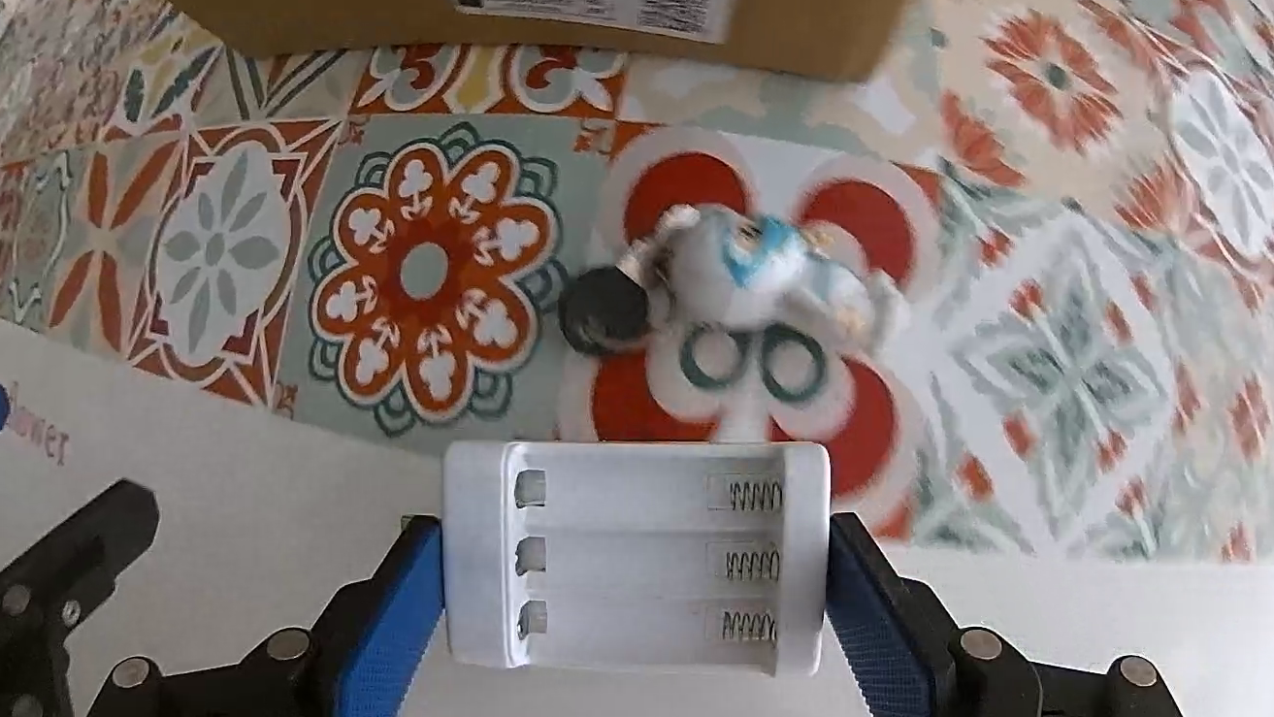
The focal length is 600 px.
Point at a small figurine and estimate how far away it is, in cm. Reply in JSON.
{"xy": [734, 272], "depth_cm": 11.9}
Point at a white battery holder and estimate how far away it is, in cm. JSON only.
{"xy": [583, 556], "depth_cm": 10.9}
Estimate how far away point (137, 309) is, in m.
0.172
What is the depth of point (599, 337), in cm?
13.5
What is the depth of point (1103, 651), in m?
0.120
